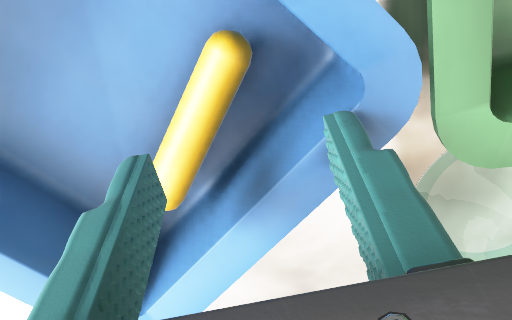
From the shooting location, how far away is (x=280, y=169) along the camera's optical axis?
162 millimetres

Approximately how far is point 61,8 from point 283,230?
4.67 inches

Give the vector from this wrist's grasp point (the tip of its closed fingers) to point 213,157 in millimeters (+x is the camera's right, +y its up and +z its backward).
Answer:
(-14, 1, -53)

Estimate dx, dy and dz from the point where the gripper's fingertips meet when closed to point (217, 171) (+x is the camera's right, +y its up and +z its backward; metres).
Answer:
(-0.013, -0.005, -0.055)

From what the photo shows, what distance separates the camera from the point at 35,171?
205 mm

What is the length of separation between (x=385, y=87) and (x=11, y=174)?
162 millimetres

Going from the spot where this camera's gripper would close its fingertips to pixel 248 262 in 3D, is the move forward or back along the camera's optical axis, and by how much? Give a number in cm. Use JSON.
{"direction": "forward", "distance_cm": 2.2}

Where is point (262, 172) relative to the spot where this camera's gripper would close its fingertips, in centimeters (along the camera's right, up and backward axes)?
(0.7, -0.5, -2.1)

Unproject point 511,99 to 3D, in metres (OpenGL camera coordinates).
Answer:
(0.091, 0.022, -0.161)

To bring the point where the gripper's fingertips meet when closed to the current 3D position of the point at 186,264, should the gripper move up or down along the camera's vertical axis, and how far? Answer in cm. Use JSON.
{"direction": "down", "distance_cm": 4.2}

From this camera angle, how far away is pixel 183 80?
18.7 cm

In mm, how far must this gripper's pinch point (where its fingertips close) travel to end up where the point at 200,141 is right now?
26

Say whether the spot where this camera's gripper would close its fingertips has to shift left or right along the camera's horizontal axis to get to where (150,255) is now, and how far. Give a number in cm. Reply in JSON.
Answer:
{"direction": "left", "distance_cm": 2.6}

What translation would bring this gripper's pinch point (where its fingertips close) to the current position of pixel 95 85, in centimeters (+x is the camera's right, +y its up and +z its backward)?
(-6.1, 3.1, -3.4)

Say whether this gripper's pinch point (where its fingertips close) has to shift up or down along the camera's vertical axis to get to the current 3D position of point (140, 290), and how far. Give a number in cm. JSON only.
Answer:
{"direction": "down", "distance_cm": 3.4}

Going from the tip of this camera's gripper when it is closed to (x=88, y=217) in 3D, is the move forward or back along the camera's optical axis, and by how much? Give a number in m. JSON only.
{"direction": "back", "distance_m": 0.031}

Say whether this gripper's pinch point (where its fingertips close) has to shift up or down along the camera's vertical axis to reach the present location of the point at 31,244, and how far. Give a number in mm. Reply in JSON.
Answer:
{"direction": "down", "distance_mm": 34}

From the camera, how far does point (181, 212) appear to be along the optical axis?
218 mm

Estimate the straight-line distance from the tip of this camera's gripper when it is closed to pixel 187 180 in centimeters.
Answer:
3.7

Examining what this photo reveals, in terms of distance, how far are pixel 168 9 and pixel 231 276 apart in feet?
0.349
